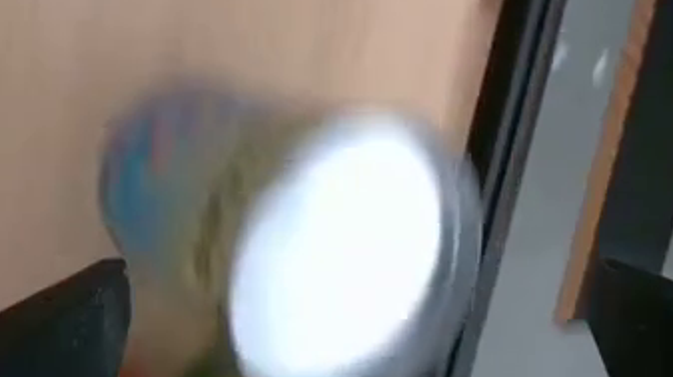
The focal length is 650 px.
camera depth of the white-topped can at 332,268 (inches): 5.2
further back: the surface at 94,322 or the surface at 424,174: surface at 424,174
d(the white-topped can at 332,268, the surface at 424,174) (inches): 1.1
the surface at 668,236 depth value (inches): 75.0
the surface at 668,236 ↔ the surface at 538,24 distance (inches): 71.0
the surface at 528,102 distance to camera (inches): 13.2
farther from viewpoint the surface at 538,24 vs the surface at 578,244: surface at 578,244
